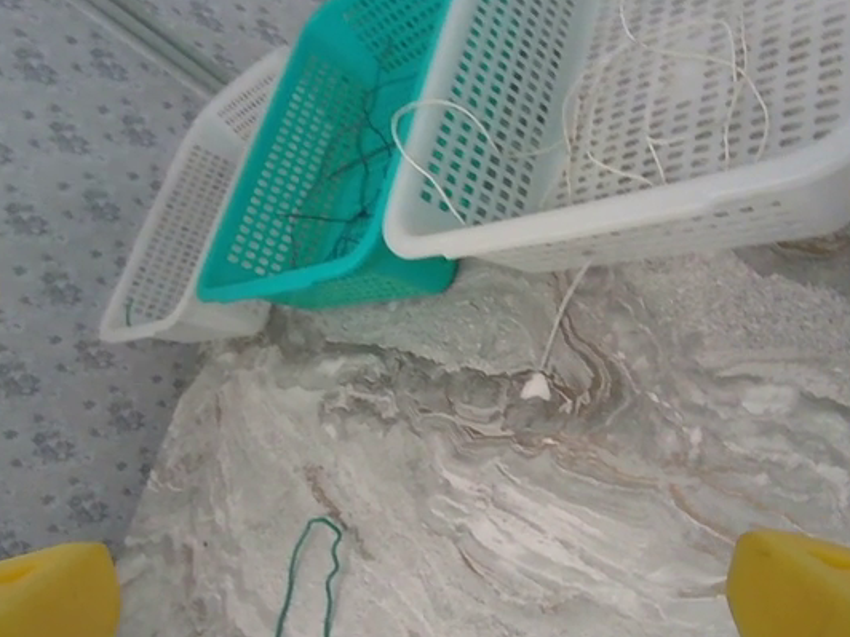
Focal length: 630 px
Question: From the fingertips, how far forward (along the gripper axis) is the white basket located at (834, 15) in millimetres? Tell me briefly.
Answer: I'd say 310 millimeters.

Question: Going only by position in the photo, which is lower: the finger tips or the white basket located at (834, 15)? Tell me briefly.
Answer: The finger tips are lower in the photo.

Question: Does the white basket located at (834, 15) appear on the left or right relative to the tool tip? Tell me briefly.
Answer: Right, no doubt.

